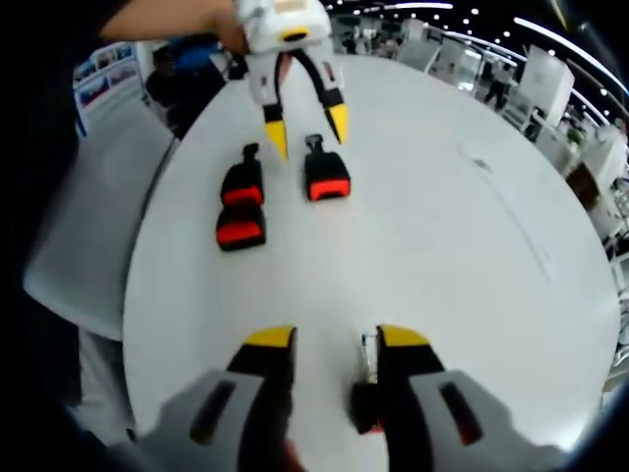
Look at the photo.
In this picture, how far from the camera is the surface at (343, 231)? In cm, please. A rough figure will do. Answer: That's 22cm.
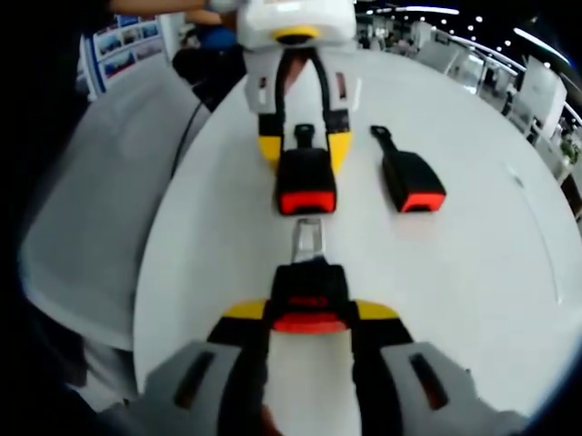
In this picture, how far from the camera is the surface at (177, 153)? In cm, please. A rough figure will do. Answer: That's 26cm.
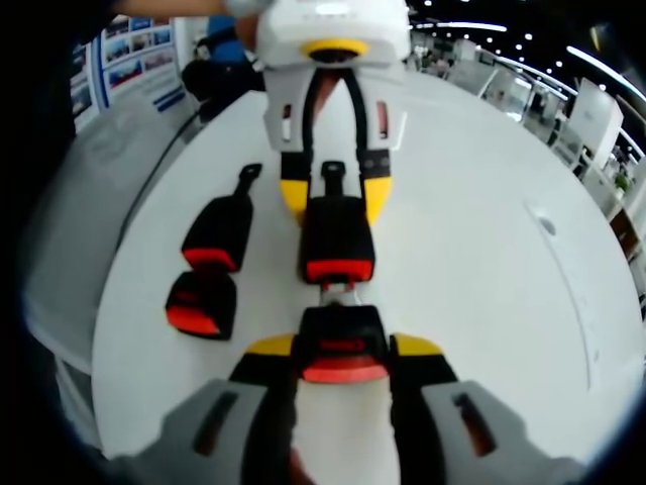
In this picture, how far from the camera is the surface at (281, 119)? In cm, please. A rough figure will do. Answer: That's 12cm.
